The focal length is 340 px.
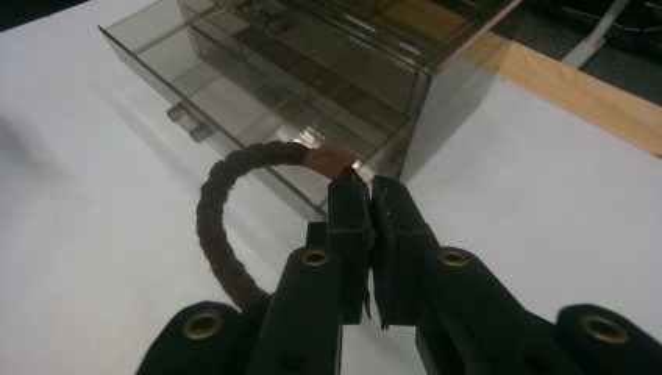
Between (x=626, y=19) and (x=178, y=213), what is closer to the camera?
(x=178, y=213)

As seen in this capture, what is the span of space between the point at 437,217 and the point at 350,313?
0.168 metres

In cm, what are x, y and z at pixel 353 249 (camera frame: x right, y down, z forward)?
(0.5, 1.4, 7.7)

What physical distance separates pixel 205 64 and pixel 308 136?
13.5 cm

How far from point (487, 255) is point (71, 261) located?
265mm

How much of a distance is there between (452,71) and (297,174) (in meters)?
0.126

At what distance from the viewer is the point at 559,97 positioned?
331 mm

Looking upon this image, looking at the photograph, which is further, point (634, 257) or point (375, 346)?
point (634, 257)

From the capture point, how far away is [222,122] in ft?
0.915

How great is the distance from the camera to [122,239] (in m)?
0.221

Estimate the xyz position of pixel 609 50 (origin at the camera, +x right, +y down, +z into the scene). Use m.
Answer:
(1.155, -0.564, 1.394)

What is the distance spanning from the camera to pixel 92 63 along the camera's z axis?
319mm

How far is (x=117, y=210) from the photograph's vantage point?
233 mm

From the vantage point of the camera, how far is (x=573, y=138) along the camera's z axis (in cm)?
27.4

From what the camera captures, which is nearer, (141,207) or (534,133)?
(141,207)

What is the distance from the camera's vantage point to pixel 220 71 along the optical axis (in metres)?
0.312

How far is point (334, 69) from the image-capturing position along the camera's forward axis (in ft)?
0.669

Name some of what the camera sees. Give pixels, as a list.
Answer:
- braided brown bracelet (213, 211)
